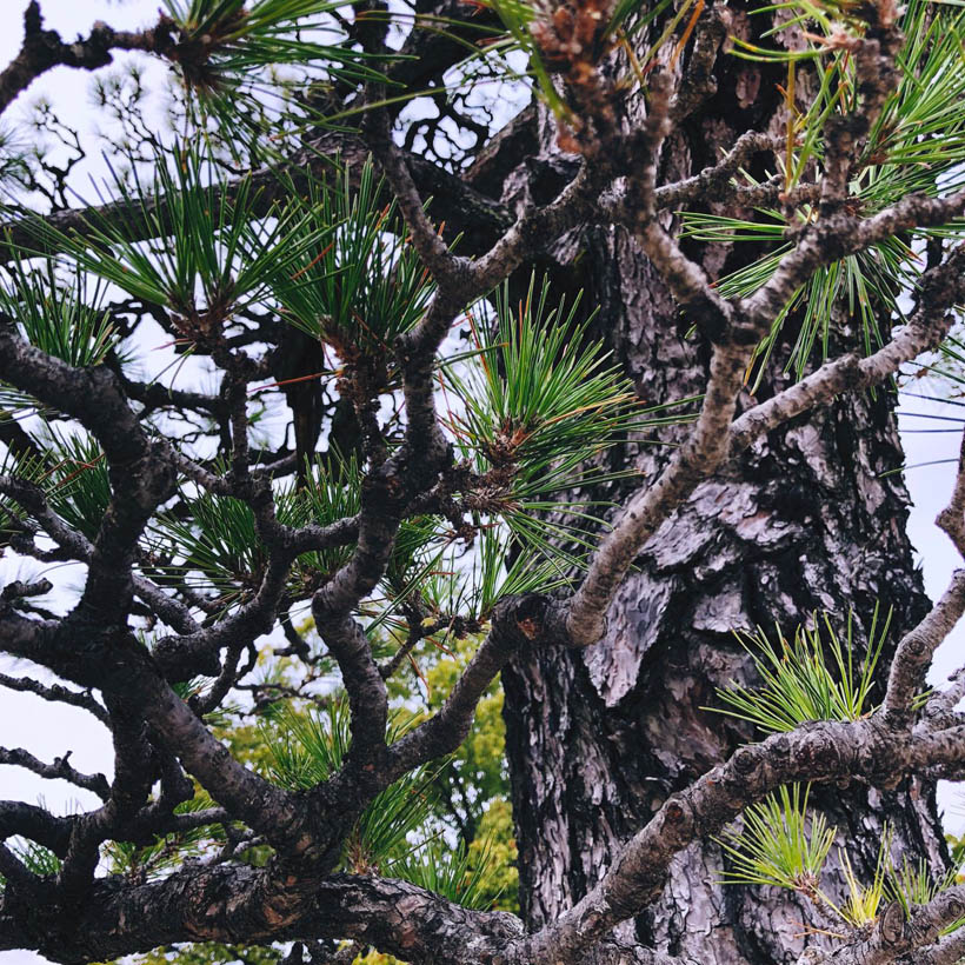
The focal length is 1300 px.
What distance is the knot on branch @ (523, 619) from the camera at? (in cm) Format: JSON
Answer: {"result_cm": 102.8}
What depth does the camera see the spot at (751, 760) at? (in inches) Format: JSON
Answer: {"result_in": 36.3}
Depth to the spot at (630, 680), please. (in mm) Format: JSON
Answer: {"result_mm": 1190}
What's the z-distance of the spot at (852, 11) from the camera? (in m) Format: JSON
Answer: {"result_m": 0.789}
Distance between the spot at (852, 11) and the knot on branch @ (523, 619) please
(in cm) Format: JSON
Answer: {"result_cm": 49.9}
